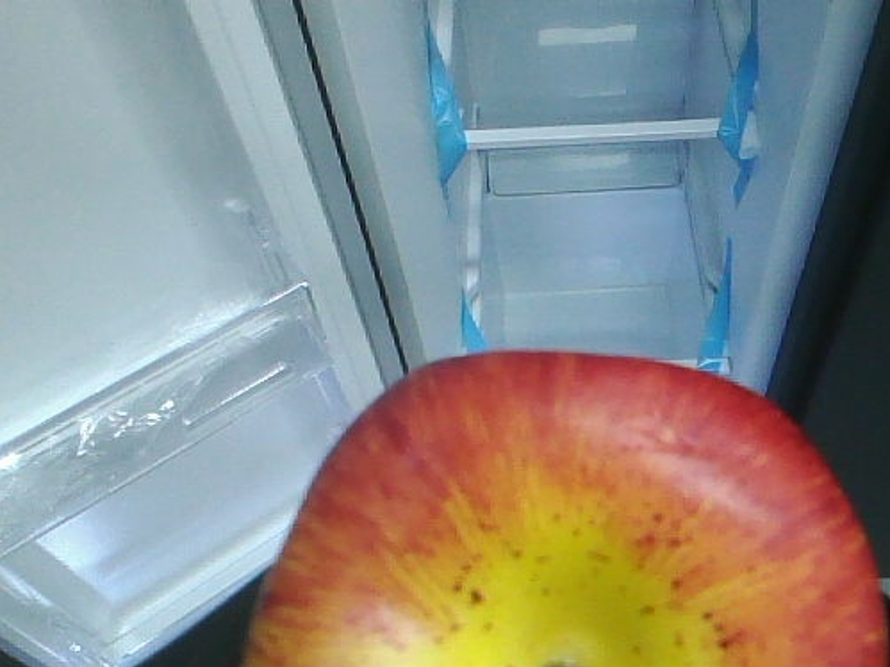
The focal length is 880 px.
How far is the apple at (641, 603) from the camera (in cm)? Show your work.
Actual size ≈ 6.2 cm
Endpoints: (259, 603), (881, 603)
Size in the image = 881 - 259 = 622 px
Distance = focal length · actual size / size in the image = 880 · 6.2 / 622 = 8.8 cm
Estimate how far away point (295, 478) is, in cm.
79.7
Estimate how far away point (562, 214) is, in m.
1.217
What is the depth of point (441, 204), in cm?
85.1
